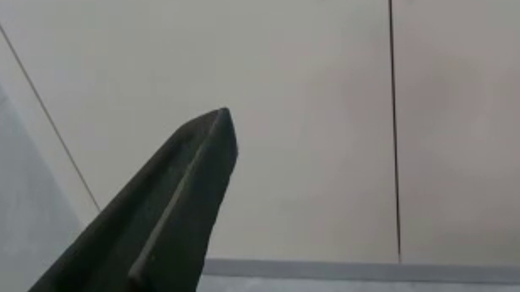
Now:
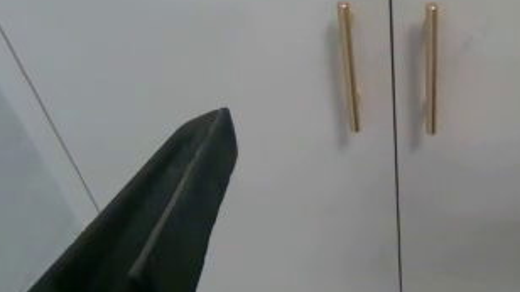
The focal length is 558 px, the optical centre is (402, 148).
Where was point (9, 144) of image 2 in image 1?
out of view
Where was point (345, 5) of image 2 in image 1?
out of view
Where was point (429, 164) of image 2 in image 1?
[431, 15]
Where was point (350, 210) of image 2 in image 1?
[336, 84]
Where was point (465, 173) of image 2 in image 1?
[474, 27]
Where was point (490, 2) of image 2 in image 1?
out of view
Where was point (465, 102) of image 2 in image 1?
out of view
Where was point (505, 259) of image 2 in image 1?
out of view
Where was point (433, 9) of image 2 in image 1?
out of view
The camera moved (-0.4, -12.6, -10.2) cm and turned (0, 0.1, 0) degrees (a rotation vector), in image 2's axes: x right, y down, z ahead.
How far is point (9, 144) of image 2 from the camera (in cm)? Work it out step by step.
Same point in image 1: out of view, so can't triangulate
Depth ≈ 53.5 cm
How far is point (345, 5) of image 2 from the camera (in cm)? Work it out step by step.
Same point in image 1: out of view, so can't triangulate
Depth ≈ 41.9 cm
